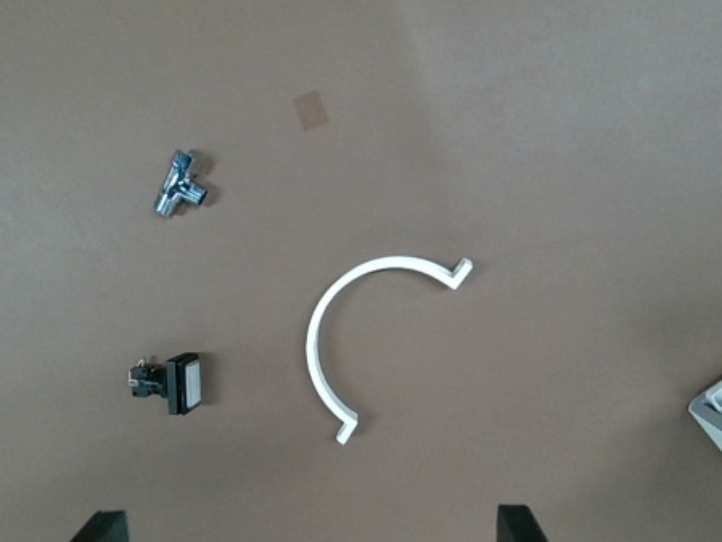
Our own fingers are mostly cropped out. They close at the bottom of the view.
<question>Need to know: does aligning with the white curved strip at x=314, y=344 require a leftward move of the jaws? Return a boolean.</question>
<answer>true</answer>
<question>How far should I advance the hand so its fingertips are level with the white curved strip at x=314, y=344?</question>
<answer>Around 38.8 cm forward.</answer>
